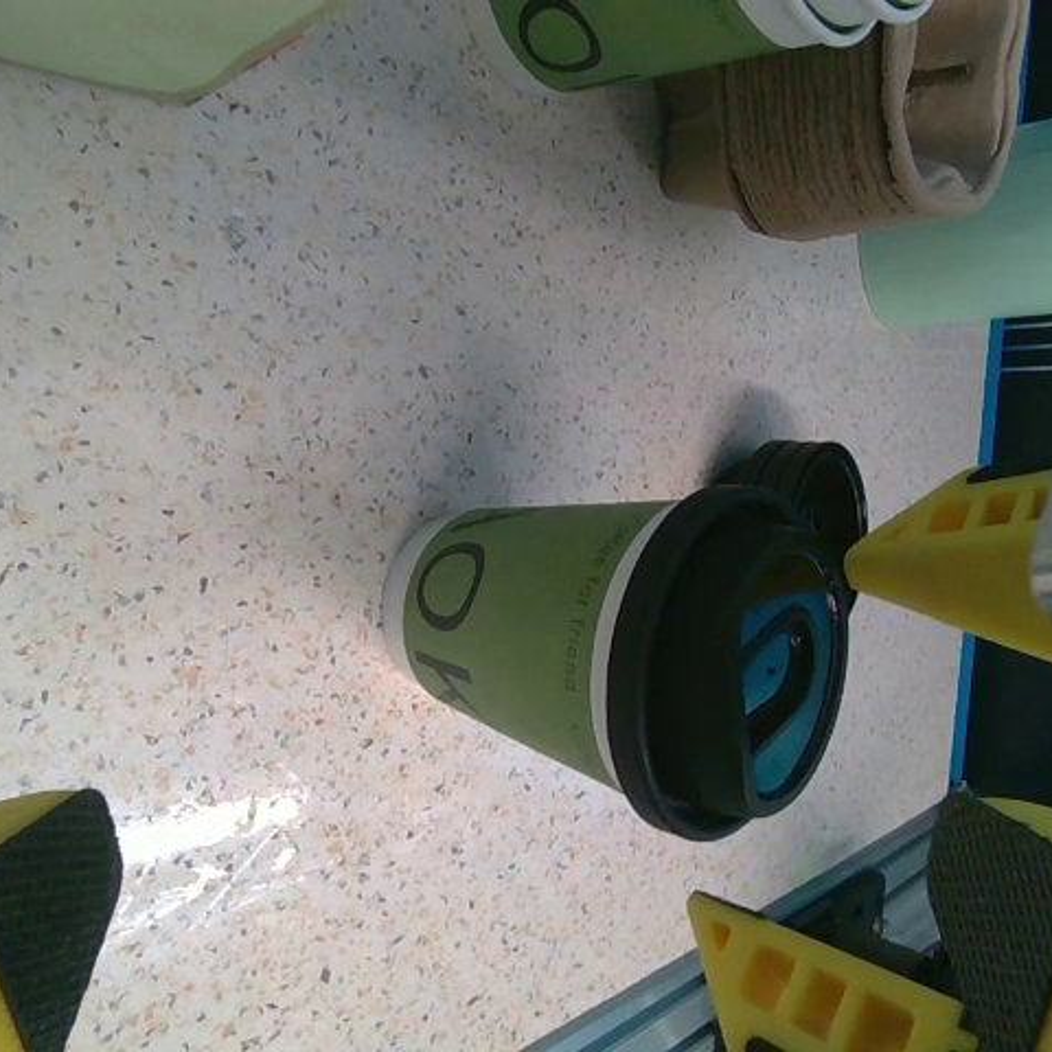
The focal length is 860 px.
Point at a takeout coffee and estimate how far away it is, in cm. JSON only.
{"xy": [511, 636], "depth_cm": 22.1}
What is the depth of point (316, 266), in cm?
24.5
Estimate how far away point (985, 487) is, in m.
0.202
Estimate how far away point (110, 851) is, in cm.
9.3
